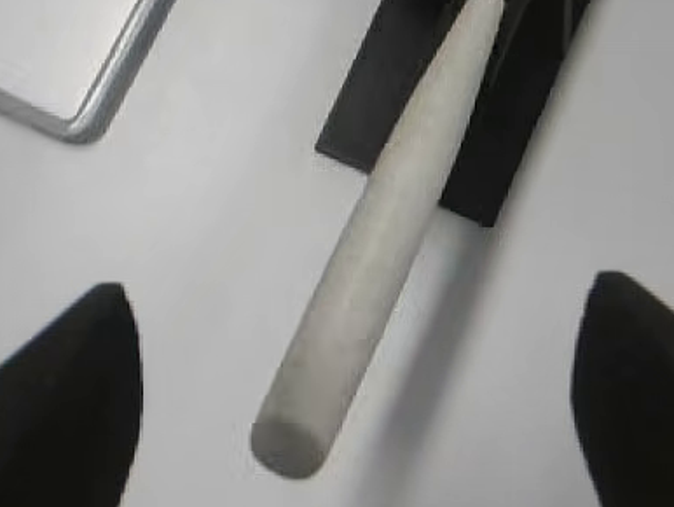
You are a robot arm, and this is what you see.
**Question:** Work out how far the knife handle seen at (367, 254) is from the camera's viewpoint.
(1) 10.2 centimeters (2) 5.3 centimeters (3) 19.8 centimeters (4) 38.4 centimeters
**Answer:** 3

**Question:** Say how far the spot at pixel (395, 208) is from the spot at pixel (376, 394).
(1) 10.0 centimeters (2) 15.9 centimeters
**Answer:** 2

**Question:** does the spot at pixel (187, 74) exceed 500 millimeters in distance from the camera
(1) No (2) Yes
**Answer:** 1

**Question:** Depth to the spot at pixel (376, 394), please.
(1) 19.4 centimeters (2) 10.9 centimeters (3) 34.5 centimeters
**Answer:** 3

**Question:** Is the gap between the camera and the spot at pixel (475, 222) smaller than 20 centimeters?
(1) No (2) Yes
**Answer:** 1

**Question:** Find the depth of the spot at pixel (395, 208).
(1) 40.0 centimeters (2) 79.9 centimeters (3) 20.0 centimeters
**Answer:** 3

